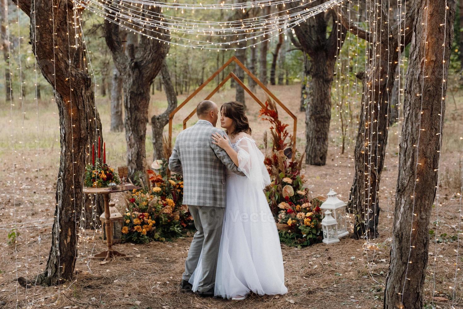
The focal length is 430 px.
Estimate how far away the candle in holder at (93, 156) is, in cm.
464.1
